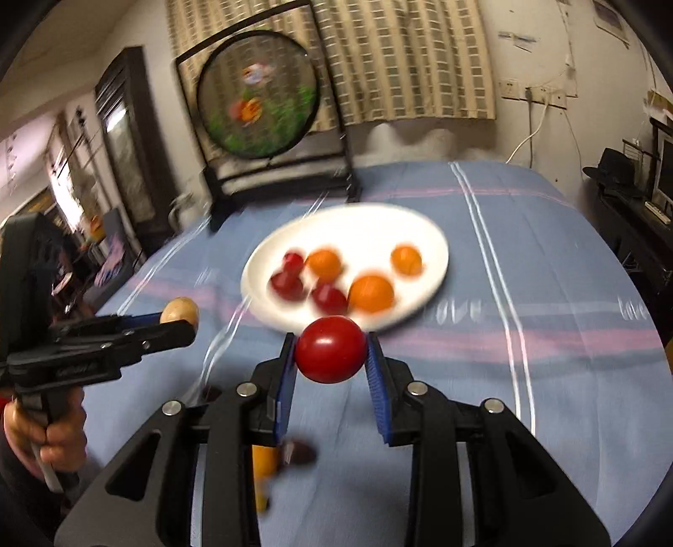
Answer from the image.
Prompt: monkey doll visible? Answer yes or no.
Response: No

Prompt: For the spot at pixel (x=172, y=93) and the spot at pixel (x=403, y=260), which is farther from the camera?
Response: The spot at pixel (x=172, y=93)

Prompt: Determine the distance from the spot at pixel (x=161, y=388) to the spot at pixel (x=368, y=182).
Response: 54.4 centimetres

Prompt: Point to a dark fruit, then give the depth in cm. If it isn't there, say "None".
Response: (x=300, y=452), 15.6 centimetres

